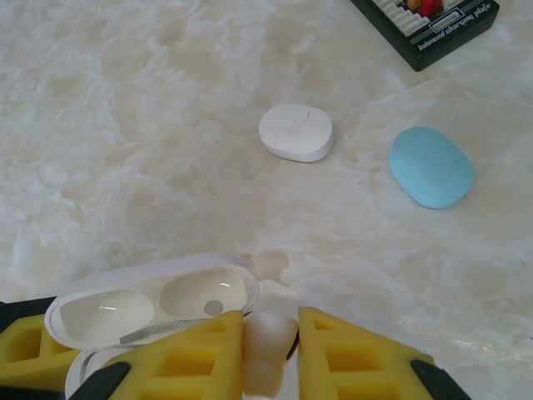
Input: To get the rounded light-blue case at pixel x=431, y=167 out of the picture by the shortest sideways route, do I slide it right or left?
Output: right
Input: Would turning the camera left swing it away from or toward the rounded light-blue case at pixel x=431, y=167?
Output: away from
